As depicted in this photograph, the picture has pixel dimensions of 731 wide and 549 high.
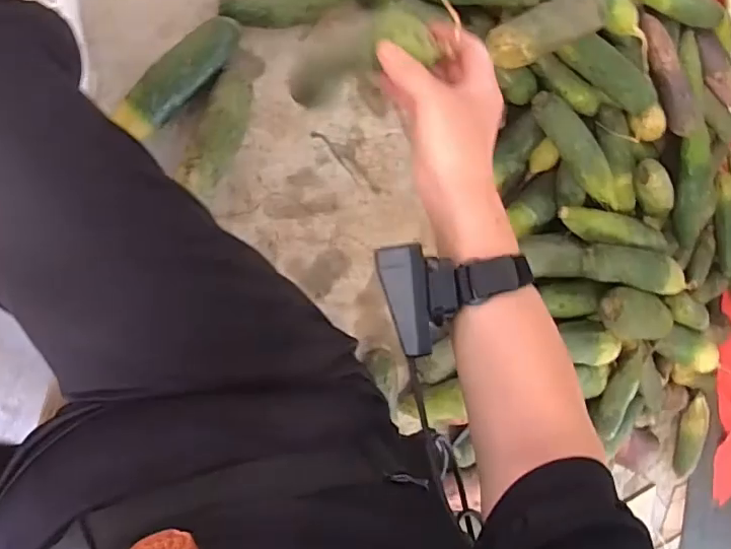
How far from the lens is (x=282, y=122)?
2.363ft

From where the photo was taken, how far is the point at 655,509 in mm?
1083

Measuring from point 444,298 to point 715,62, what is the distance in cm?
77.1

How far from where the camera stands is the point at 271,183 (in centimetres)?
73.7

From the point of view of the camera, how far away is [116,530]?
278 mm

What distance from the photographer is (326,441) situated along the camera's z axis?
36.5 centimetres

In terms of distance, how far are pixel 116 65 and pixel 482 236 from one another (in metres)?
0.499

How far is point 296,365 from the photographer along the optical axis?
405 mm

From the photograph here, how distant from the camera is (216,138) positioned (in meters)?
0.652

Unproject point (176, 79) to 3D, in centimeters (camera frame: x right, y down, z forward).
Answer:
(-19.7, -21.2, 63.1)

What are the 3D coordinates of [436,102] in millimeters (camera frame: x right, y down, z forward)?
(51, -112, 406)

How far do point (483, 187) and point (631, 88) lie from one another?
0.427m

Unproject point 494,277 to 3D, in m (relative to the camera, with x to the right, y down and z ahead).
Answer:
(0.082, 0.003, 0.389)

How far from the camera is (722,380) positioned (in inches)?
41.93

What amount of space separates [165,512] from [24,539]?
0.301ft

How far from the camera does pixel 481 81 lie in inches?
16.77
